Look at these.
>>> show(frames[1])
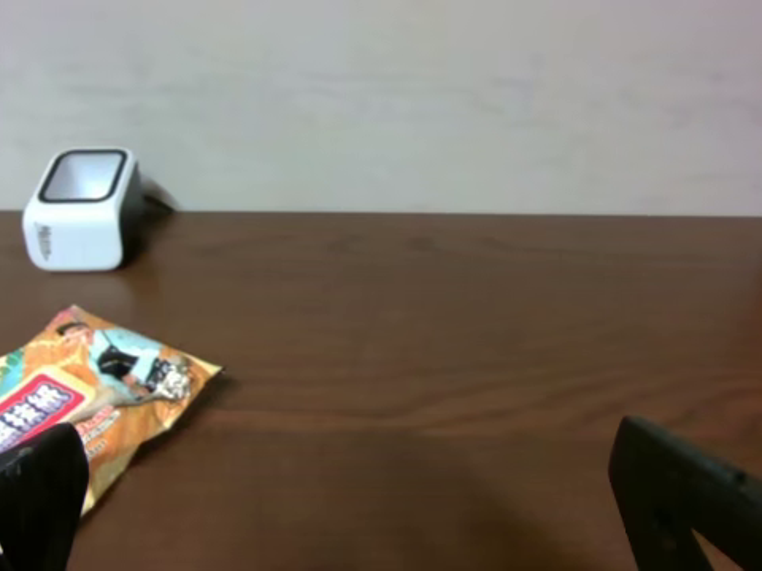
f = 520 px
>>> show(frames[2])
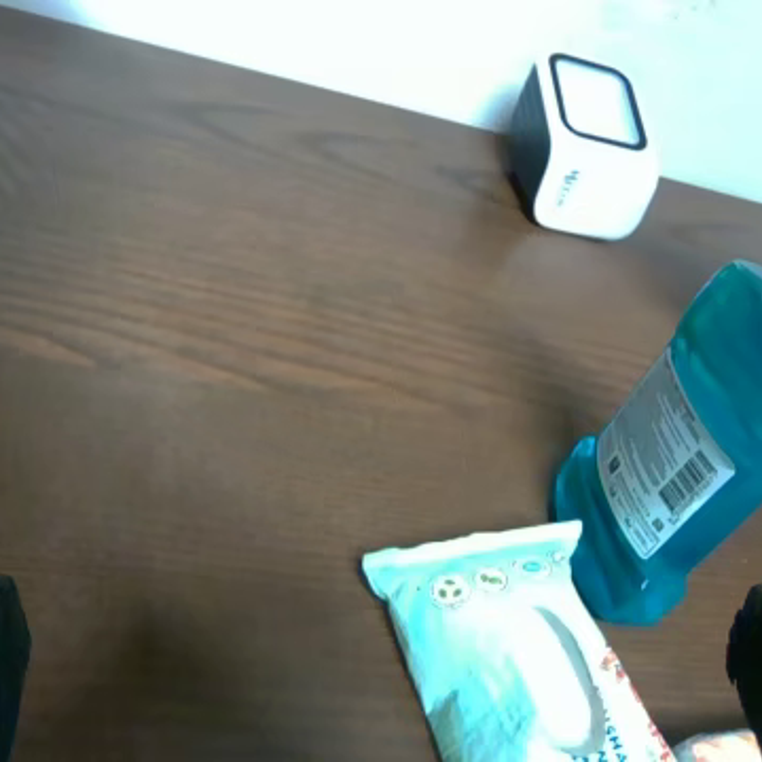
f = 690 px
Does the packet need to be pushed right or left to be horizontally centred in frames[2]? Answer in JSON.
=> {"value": "left"}
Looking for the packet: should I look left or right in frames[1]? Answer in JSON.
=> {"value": "left"}
